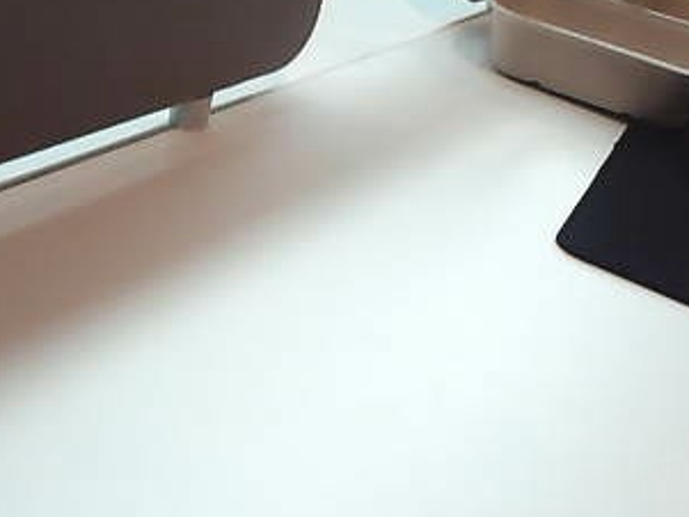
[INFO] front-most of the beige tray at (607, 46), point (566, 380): Point (566, 380)
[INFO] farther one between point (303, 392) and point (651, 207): Point (651, 207)
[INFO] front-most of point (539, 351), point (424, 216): Point (539, 351)
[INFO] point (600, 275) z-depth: 22.8 inches
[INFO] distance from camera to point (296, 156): 24.1 inches
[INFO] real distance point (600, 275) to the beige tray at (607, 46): 8.8 inches
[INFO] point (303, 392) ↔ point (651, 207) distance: 12.4 inches
